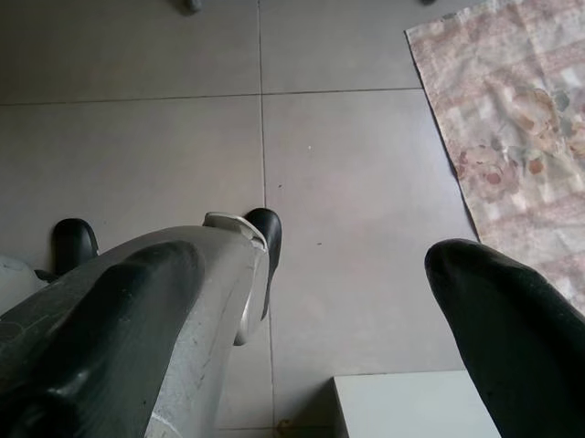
Query: How much distance lies between point 262,381 and point 515,99, point to point (mm)? Leave out the unit.
Result: 669
Query: Need depth of point 147,222 from the camera. Answer in mm. Leave out the unit.
Result: 646
Query: Say the depth of point 262,381. Answer in mm. Leave out the unit.
Result: 651
Query: Point 317,267 is how far from point 165,96 (mm)? Leave out the unit.
Result: 402
Query: Find the real distance, not the image one, between point 297,216 and point 250,99. Answer in mm. Leave out the unit.
Result: 222
Query: From this vantage point, how far off is point 297,216 (mm)? Leave out the unit.
Result: 647
